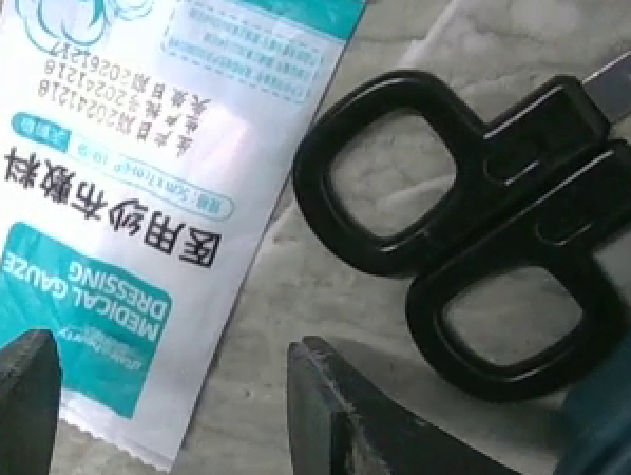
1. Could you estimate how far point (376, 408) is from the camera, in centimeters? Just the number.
10.7
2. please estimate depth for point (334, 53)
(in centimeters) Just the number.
14.0
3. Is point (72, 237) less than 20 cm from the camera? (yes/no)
yes
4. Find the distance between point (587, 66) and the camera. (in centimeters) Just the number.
13.7
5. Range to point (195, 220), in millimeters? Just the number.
152
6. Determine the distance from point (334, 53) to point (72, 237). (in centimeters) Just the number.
6.0
